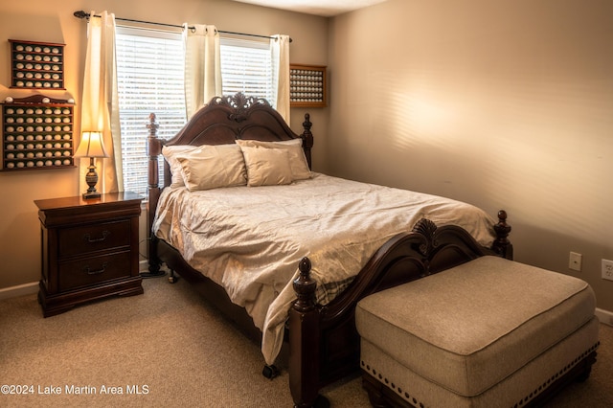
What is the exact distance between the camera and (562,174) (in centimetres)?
296

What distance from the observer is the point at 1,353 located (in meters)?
2.43

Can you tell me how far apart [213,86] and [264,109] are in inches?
20.6

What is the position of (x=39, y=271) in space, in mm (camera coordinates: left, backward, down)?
(2020, -3352, 511)

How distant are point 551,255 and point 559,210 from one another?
0.32 m

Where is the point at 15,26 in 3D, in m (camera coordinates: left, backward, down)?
(2.01, -3.06, -1.23)

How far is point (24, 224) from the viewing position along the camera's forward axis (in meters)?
3.25

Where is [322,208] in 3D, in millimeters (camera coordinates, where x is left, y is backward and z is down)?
(-97, -2709, 26)

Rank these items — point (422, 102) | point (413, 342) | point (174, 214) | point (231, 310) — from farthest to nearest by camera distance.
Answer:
point (422, 102) → point (174, 214) → point (231, 310) → point (413, 342)

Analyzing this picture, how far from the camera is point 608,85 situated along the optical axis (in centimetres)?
271

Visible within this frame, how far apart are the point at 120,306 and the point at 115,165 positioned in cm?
112

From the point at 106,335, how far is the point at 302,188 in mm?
1690

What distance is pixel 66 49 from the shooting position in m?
3.27

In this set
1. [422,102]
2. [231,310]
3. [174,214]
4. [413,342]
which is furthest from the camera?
[422,102]

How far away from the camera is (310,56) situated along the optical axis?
4699 millimetres

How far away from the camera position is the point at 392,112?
4.16 metres

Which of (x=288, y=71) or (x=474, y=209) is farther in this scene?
(x=288, y=71)

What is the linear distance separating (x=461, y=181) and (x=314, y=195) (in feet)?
4.29

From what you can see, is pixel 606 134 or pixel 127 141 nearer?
pixel 606 134

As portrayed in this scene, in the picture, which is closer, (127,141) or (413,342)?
(413,342)

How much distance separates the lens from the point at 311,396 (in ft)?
6.24

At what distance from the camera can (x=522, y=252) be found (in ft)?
10.6

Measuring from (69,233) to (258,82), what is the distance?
2.25 metres
